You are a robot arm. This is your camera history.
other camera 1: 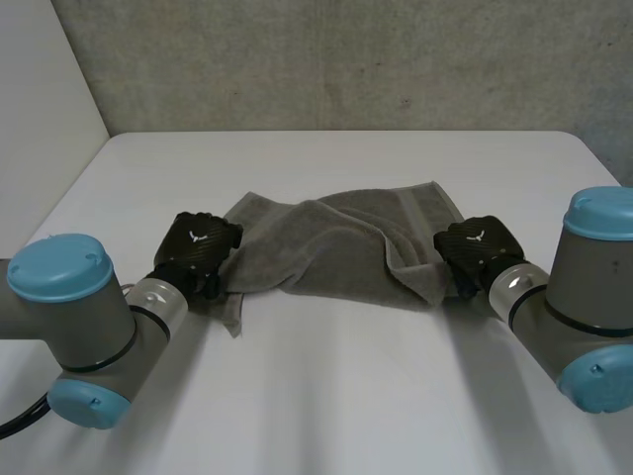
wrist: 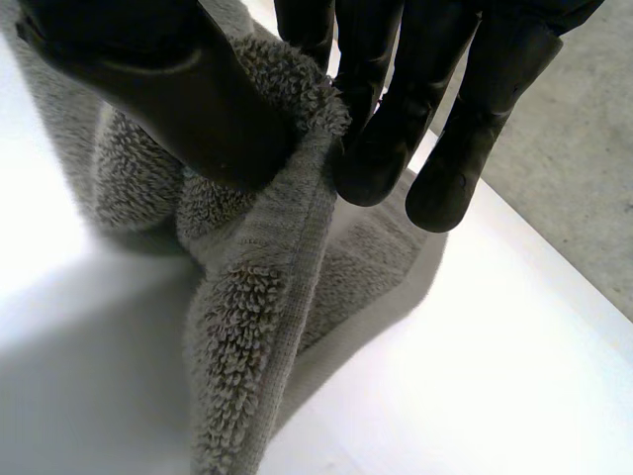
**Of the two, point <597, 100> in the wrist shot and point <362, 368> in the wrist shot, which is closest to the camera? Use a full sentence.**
The nearer to the camera, of point <597, 100> in the wrist shot and point <362, 368> in the wrist shot, is point <362, 368> in the wrist shot.

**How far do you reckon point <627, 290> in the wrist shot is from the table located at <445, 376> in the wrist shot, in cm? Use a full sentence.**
distance from point <627, 290> in the wrist shot to the table located at <445, 376> in the wrist shot is roughly 48.8 cm

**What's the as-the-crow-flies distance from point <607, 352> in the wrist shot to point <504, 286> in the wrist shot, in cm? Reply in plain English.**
Straight-line distance, point <607, 352> in the wrist shot to point <504, 286> in the wrist shot: 15.9 cm.

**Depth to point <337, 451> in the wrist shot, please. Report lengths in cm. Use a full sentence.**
The distance between the lens and point <337, 451> in the wrist shot is 16.1 cm.

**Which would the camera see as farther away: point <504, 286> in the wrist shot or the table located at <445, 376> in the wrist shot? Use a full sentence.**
Of point <504, 286> in the wrist shot and the table located at <445, 376> in the wrist shot, the one farther from the camera is point <504, 286> in the wrist shot.

